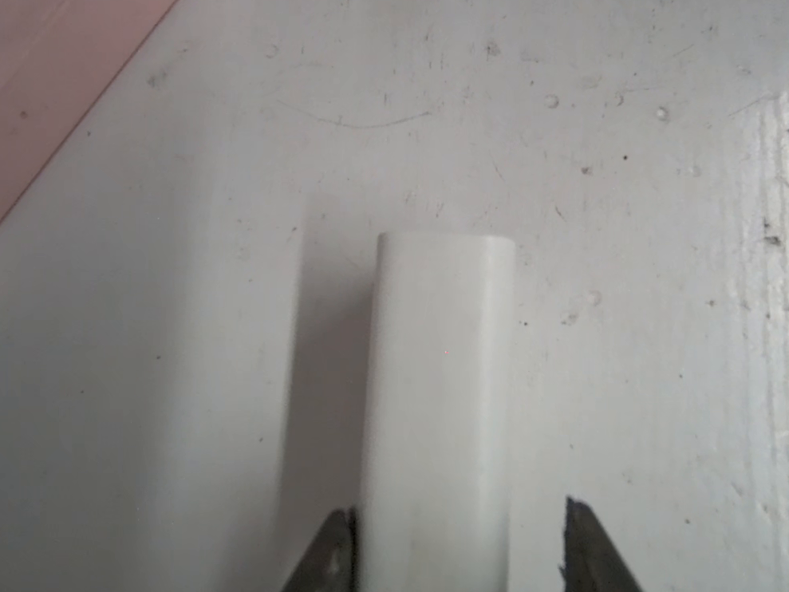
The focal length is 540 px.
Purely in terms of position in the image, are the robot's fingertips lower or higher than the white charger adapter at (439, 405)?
Lower.
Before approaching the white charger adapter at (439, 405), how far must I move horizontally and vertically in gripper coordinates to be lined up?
2 millimetres left / 21 millimetres up.
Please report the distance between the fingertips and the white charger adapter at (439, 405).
22 millimetres.
